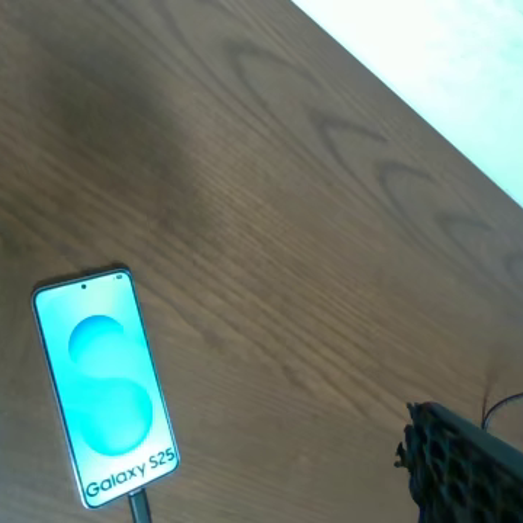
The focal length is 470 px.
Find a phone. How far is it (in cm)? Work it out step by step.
Position in the image: (87, 313)
Edges: (77, 278), (133, 489)
Span in pixels = sqrt((133 - 77)^2 + (489 - 278)^2) = 218 px
Physical span ≈ 14.5 cm
Depth = focal length * physical span / span in pixels = 470 * 14.5 / 218 = 31.3 cm
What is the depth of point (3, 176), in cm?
31.0
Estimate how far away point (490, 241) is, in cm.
57.8
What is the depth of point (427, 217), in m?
0.525
